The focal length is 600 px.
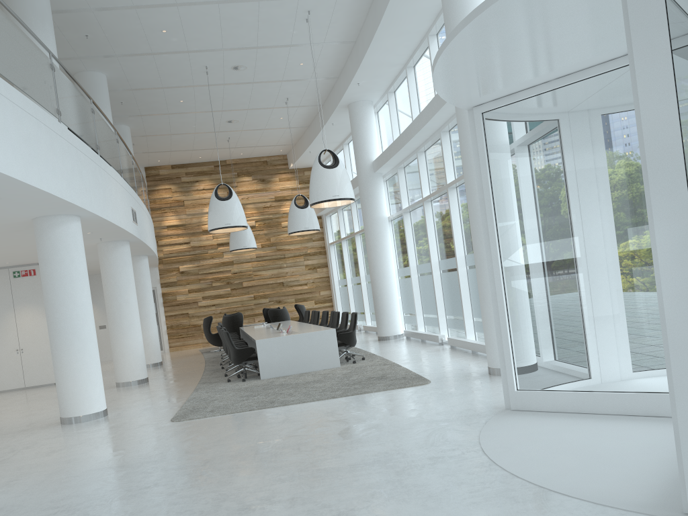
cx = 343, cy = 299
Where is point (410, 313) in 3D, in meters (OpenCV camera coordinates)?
(1.74, 0.37, 15.65)

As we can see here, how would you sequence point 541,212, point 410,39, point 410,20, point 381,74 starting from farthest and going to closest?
1. point 381,74
2. point 410,39
3. point 410,20
4. point 541,212

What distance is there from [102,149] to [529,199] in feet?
25.5

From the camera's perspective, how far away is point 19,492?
5.49 m

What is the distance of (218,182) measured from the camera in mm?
21814

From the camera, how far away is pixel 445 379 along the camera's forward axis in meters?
8.47

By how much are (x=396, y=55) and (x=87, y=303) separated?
7941mm

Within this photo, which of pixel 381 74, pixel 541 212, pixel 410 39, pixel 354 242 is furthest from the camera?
pixel 354 242

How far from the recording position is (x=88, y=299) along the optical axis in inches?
358

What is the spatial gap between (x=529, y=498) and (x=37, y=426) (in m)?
7.90

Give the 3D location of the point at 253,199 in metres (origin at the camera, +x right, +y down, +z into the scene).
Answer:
(-3.34, -3.70, 22.02)

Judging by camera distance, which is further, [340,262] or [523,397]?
[340,262]

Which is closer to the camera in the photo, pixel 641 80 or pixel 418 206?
pixel 641 80

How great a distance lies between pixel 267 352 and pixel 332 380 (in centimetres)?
178

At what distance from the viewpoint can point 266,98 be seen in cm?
1571

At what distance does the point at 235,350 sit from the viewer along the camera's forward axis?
35.8ft

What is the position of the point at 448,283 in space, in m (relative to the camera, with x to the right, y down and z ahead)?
(2.22, -0.33, 12.66)

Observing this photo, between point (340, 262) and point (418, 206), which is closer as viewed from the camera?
point (418, 206)

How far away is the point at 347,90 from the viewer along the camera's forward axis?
46.8ft

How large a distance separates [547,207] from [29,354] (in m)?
13.6

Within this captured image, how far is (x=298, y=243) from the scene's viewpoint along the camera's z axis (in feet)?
73.2

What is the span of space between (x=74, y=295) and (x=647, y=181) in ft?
26.3

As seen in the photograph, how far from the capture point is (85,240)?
1204 cm
